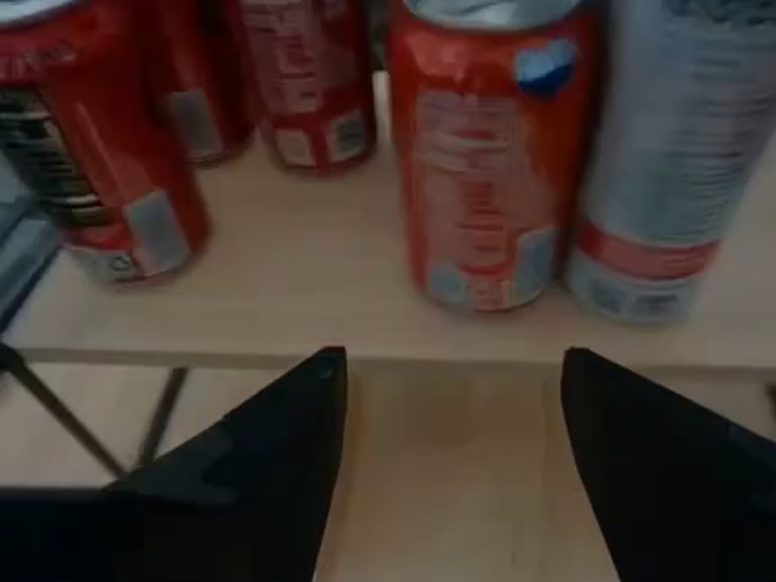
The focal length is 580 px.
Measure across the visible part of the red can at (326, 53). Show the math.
Real size ≈ 5.5 cm
Endpoints: (252, 63), (369, 48)
Size in the image = √((369 − 252)² + (63 − 48)²) = 118 px
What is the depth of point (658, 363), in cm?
22.6
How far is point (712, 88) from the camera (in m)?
0.158
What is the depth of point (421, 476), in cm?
34.8
